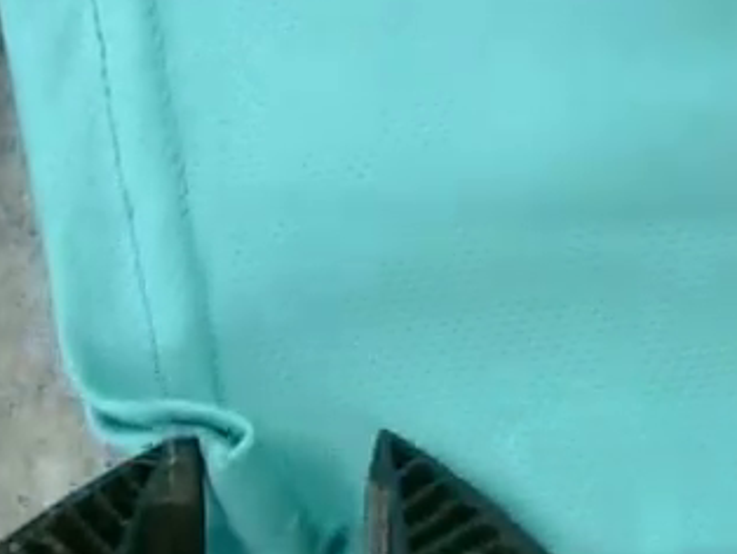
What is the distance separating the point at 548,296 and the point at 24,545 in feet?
0.216

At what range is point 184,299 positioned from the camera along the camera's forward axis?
129 mm

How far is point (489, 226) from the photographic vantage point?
0.423 feet

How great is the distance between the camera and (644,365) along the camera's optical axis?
12.9cm

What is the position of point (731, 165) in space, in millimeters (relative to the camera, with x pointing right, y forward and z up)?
(41, 128, 13)

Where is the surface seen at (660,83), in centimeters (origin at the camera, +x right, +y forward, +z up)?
(3.3, 12.8, 2.2)

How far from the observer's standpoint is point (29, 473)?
0.141 m

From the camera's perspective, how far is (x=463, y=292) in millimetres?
129

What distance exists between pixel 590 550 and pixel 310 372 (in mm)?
39

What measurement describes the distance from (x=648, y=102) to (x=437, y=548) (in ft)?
0.187

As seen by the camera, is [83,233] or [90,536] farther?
[83,233]

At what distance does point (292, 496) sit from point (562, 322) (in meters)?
0.038

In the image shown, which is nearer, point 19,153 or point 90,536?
point 90,536

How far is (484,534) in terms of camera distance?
0.361 ft

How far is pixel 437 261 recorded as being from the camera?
5.08 inches

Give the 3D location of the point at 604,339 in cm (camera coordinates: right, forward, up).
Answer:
(2.7, 12.9, -0.7)

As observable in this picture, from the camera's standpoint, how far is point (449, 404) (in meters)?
0.130

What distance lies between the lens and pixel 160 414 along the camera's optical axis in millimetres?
126

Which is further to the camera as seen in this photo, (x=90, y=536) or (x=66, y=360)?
(x=66, y=360)

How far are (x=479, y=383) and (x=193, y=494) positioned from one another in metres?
0.037

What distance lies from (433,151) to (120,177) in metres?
0.038
